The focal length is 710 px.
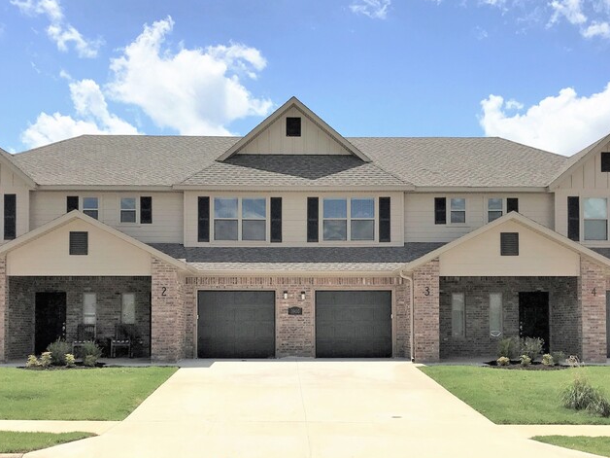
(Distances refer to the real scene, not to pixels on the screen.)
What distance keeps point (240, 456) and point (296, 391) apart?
593cm

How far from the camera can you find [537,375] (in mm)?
18177

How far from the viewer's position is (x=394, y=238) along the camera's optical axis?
24.1 m

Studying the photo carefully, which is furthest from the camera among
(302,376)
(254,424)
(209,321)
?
(209,321)

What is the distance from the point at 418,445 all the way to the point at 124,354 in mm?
14512

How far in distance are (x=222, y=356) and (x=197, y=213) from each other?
4836 millimetres

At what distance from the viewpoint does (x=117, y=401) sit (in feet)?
47.7

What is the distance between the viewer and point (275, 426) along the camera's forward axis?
41.4 ft

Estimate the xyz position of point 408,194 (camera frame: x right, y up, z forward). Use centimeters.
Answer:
(357, 117, 2459)

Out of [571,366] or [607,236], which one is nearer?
[571,366]

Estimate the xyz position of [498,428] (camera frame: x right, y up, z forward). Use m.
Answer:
(3.43, -3.52, 12.54)

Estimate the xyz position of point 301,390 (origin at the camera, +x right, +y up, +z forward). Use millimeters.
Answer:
(-80, -3756, 16494)

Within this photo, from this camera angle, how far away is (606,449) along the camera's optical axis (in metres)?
10.7

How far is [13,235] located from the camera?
77.5 feet

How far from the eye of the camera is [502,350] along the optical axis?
21.5 metres

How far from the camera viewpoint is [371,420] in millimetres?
13201

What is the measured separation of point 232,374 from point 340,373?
2894mm

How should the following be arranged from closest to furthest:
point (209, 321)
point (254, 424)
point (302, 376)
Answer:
1. point (254, 424)
2. point (302, 376)
3. point (209, 321)

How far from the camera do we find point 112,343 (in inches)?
904

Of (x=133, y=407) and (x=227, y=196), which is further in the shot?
(x=227, y=196)

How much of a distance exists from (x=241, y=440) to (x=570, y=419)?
6.17 meters

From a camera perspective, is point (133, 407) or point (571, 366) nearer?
point (133, 407)

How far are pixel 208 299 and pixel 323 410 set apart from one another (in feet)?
33.0
